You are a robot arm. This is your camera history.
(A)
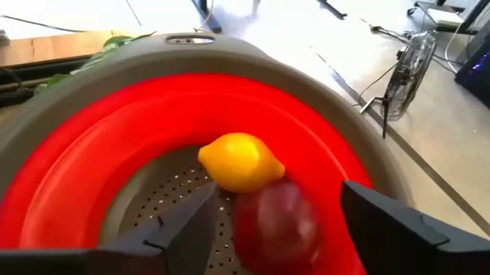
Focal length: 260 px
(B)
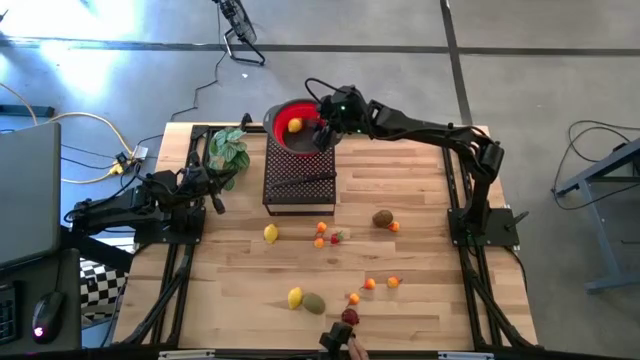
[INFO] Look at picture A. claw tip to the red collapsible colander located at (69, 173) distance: 119 mm
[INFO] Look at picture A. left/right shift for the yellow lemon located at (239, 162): 24 mm to the left
